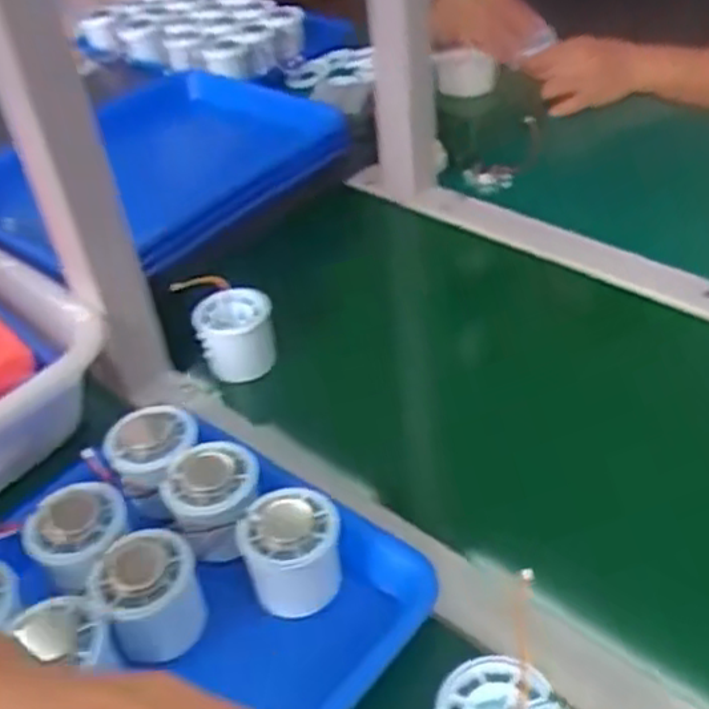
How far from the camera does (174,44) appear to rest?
1.044 meters

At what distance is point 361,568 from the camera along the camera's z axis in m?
0.488

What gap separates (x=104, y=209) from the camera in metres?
0.589

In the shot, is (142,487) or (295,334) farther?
(295,334)

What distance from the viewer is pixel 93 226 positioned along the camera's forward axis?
0.589m

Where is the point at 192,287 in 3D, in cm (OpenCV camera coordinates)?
(-12.7, -5.2, 65.9)

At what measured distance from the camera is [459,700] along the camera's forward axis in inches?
16.05

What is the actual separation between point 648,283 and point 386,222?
0.802ft

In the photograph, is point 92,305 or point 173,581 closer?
point 173,581

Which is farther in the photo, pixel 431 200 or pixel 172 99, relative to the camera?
pixel 172 99

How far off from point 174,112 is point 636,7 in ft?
1.853

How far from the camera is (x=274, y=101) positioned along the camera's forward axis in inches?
35.14

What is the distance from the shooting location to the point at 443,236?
0.802 m

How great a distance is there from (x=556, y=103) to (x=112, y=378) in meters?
0.570

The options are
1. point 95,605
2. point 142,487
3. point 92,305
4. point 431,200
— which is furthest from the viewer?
point 431,200

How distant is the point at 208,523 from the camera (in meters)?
0.496

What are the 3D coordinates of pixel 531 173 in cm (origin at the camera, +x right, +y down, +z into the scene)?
(18.5, -19.0, 87.1)

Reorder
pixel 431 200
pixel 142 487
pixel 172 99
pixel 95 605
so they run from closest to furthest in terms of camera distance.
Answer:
pixel 95 605 < pixel 142 487 < pixel 431 200 < pixel 172 99

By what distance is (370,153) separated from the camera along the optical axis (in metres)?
0.845

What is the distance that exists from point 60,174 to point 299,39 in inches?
22.72

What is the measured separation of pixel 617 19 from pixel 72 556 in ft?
2.856

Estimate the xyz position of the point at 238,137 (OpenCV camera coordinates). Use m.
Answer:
(-0.128, -0.241, 0.930)

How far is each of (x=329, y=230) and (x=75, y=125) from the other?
1.004 feet
